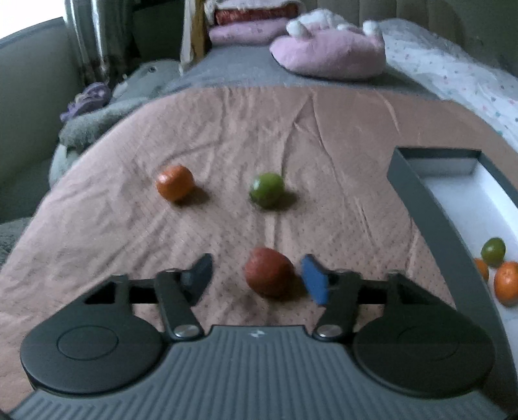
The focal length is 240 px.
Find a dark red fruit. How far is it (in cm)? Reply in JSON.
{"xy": [268, 271], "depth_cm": 15.8}
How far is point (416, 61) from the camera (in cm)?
70.6
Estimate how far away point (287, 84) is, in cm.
50.2
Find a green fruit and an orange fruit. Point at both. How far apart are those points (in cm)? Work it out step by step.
Green fruit: at (266, 190), depth ~ 22.6 cm
Orange fruit: at (174, 186), depth ~ 23.1 cm
Gap across the image ~ 9.1 cm
Depth gap = 23.1 - 22.6 = 0.5 cm
Total distance = sqrt(gap across the image**2 + depth gap**2) = sqrt(9.1**2 + 0.5**2) = 9.1 cm
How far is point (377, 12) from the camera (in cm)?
122.1
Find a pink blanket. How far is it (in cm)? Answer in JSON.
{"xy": [226, 129], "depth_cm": 33.8}
